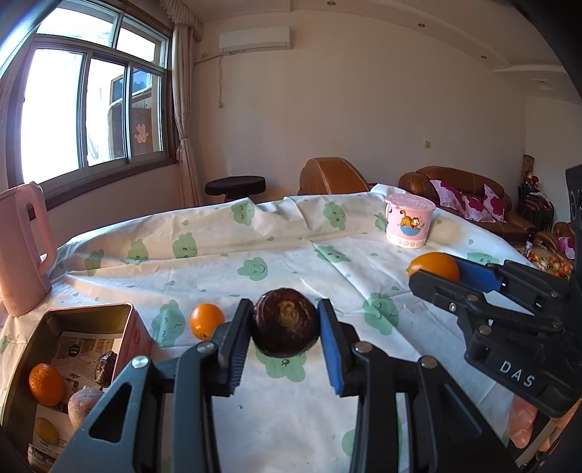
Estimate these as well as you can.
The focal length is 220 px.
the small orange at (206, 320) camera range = 8 in
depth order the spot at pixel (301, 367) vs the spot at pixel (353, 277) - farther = the spot at pixel (353, 277)
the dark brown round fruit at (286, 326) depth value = 4 in
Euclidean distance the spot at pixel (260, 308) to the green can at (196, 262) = not in the image
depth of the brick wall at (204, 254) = not in frame
